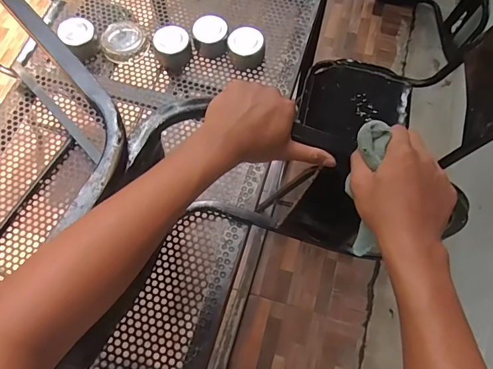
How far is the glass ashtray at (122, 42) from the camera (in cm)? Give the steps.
Edges: (99, 40), (146, 40)
True span ≈ 10.8 cm
Span in the image = 146 − 99 = 47 px
Focal length ≈ 390 px
Depth = focal length × true span / span in the image = 390 × 10.8 / 47 = 89.6 cm
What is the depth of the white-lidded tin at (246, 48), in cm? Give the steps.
Edges: (245, 26), (245, 70)
True span ≈ 9.8 cm
Span in the image = 70 − 26 = 44 px
Depth = focal length × true span / span in the image = 390 × 9.8 / 44 = 86.9 cm
